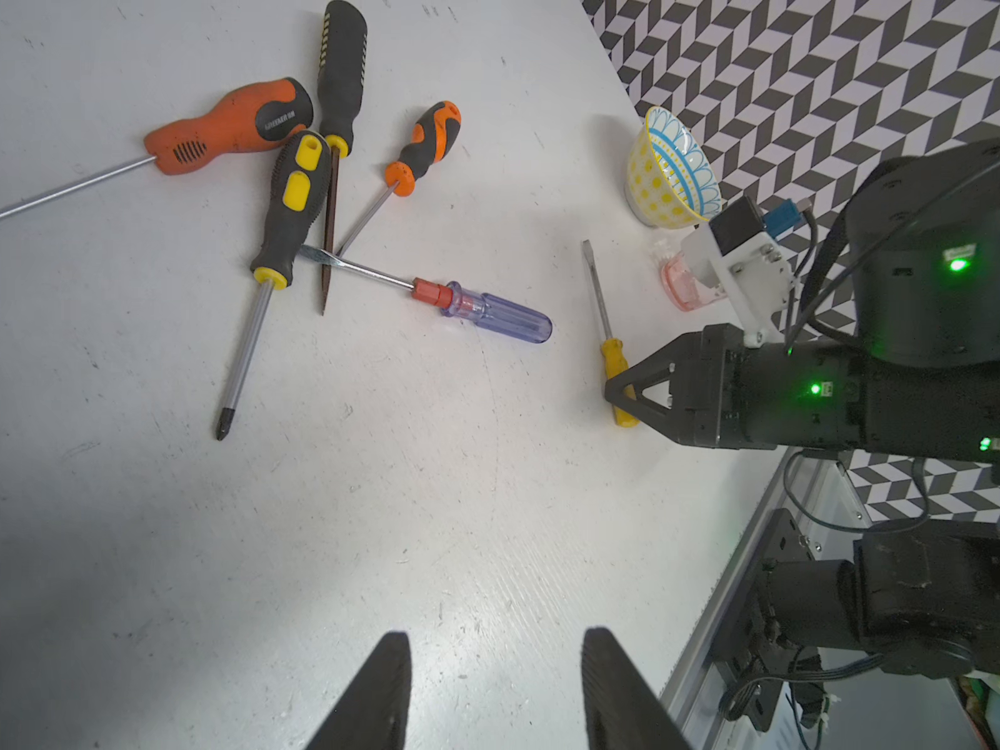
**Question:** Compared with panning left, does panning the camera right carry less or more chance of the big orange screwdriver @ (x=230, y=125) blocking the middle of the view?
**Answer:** less

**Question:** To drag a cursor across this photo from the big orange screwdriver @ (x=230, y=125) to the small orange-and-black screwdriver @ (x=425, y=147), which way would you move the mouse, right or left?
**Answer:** right

